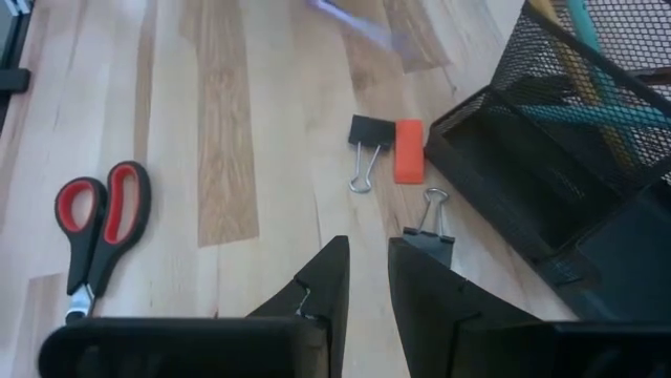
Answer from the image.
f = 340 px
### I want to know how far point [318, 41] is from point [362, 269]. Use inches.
About 8.0 in

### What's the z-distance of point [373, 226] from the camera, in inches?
About 9.3 in

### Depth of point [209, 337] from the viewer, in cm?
About 3.5 cm

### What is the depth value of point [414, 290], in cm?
About 7.9 cm

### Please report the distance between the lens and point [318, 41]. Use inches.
About 12.0 in

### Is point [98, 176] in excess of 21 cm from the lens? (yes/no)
Yes

